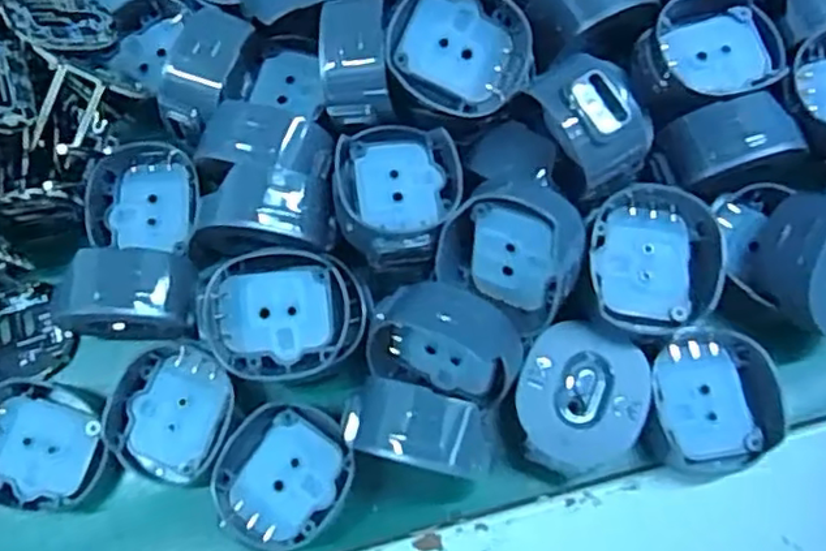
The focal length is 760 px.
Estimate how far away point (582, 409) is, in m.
0.146
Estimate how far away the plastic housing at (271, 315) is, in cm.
15.4
